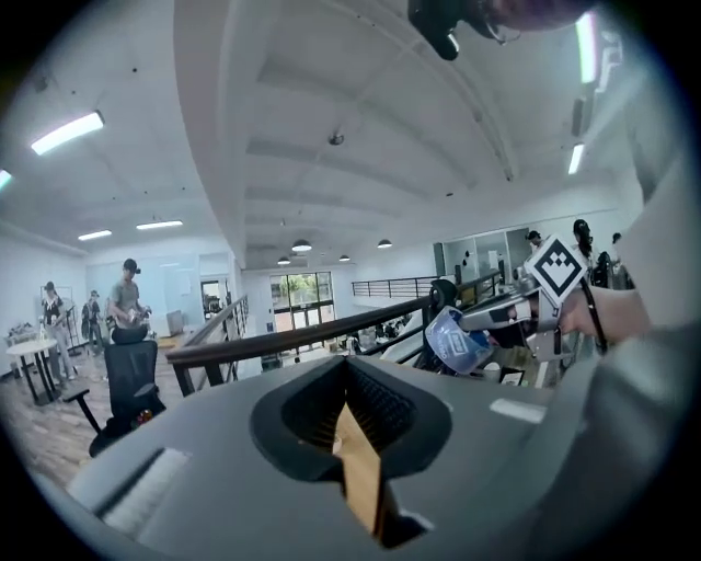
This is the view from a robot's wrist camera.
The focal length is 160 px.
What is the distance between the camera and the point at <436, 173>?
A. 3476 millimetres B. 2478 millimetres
A
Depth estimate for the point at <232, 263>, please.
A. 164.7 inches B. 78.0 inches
A
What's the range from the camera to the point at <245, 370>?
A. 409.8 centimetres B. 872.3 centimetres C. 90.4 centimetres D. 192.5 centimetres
D
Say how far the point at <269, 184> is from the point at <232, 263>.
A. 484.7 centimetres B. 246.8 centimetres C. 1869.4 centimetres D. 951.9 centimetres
B
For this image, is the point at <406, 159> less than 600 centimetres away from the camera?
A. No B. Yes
B
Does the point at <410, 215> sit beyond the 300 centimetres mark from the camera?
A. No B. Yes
B
